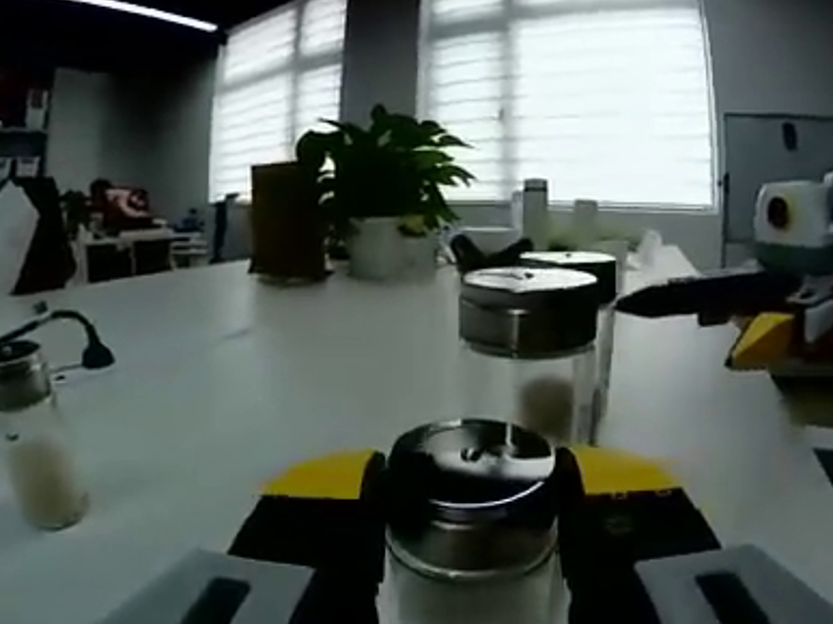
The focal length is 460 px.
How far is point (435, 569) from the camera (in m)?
0.090
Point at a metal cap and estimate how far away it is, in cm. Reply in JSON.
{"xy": [519, 313], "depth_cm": 15.8}
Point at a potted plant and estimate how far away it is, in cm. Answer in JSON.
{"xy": [382, 173], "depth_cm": 89.4}
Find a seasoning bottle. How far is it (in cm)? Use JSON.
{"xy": [472, 493], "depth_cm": 9.4}
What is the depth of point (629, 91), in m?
2.193
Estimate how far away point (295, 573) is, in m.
0.052
